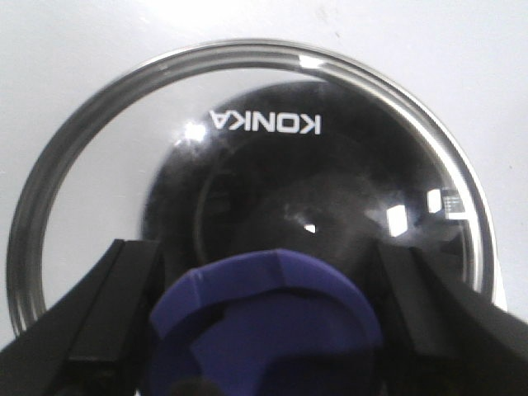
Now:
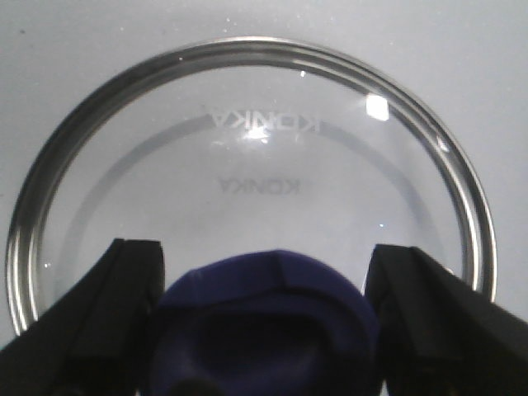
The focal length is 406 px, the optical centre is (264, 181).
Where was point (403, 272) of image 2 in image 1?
on the gripper
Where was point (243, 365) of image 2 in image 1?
moved
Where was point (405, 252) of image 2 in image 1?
on the gripper
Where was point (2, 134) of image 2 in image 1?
out of view
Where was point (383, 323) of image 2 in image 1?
on the gripper
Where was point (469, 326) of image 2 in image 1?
on the gripper
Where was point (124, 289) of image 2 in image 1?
on the gripper
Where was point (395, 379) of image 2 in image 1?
on the gripper
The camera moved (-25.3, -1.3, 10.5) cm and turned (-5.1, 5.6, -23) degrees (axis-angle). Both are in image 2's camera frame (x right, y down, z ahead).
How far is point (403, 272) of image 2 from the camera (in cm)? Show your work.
Match in image 1: it moves with the camera, so can't triangulate
Depth by eye ≈ 10.0 cm
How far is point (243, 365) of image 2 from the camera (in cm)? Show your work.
Match in image 1: it moved, so can't triangulate
Depth by eye ≈ 8.9 cm
